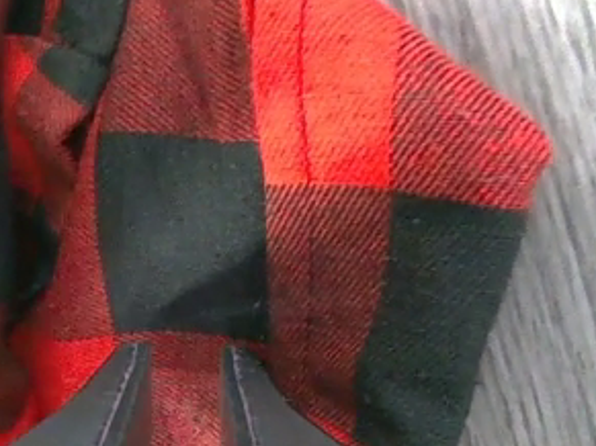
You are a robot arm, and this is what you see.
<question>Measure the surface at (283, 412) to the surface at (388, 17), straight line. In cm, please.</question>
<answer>6 centimeters</answer>
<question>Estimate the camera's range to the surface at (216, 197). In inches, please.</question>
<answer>5 inches</answer>
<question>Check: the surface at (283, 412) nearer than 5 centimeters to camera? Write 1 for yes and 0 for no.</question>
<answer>0</answer>
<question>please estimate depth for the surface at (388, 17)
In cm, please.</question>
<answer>12 centimeters</answer>
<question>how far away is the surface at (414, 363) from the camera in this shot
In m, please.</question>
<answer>0.12 meters</answer>
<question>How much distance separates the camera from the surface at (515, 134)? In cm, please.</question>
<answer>11 centimeters</answer>
